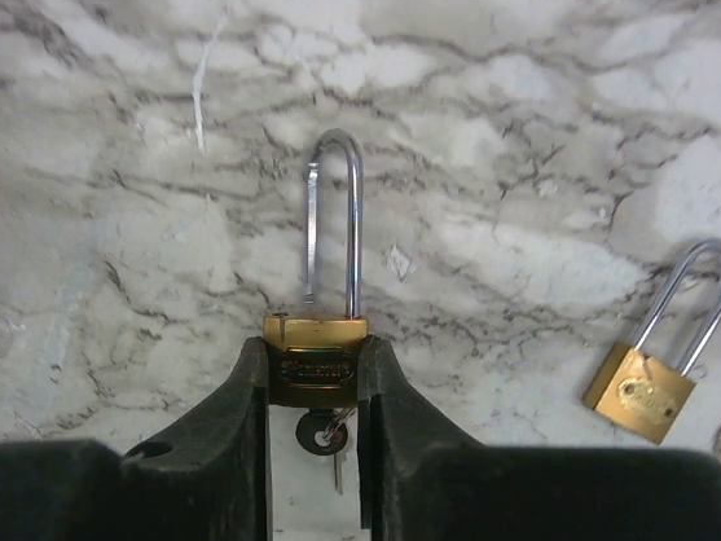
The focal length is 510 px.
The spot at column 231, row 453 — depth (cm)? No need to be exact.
7 centimetres
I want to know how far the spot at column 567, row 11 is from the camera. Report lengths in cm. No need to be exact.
17 centimetres
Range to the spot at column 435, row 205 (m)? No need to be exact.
0.17 metres
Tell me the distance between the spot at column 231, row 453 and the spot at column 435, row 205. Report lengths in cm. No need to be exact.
12 centimetres
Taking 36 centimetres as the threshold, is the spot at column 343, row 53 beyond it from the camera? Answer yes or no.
no
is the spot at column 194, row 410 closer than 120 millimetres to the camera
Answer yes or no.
yes
